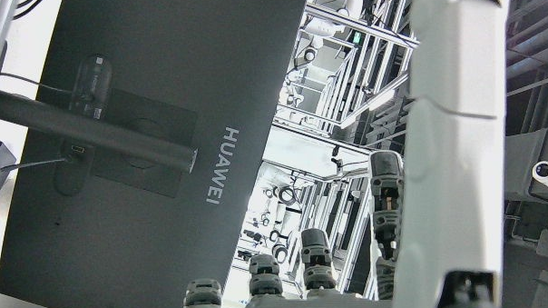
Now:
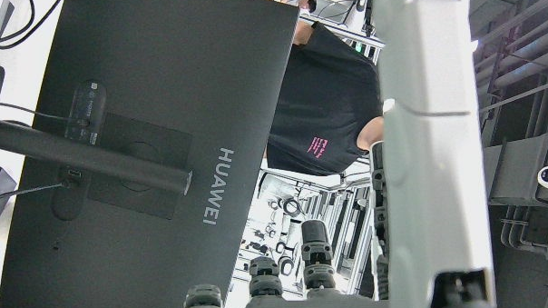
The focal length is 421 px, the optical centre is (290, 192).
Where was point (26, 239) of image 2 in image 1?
[27, 214]
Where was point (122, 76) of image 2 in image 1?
[128, 52]
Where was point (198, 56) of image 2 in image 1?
[205, 34]
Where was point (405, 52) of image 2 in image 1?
moved
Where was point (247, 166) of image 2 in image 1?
[252, 146]
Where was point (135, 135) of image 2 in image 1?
[140, 112]
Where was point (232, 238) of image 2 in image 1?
[235, 219]
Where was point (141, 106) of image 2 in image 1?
[146, 83]
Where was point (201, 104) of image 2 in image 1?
[208, 83]
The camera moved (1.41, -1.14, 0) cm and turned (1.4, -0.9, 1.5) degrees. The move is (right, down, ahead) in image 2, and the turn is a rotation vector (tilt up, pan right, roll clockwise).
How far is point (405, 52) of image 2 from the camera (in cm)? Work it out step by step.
In image 1: it moved, so can't triangulate
Depth by eye ≈ 7.9 cm
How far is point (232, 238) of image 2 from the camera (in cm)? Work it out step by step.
In image 1: (235, 219)
Lens distortion: small
With the camera's turn undone = (235, 219) rotated by (-1.4, 0.9, -1.5) degrees = (242, 231)
Disparity in x = 242 − 232 = 10 px
Pixels from centre = 242 − 290 = -48 px
Depth = (focal length × move right − pixels from centre × move ahead) / disparity = (421 × 1.41 − (-48) × 0) / 10 = (593.61 − 0) / 10 = 593.61 / 10 = 59.4 cm
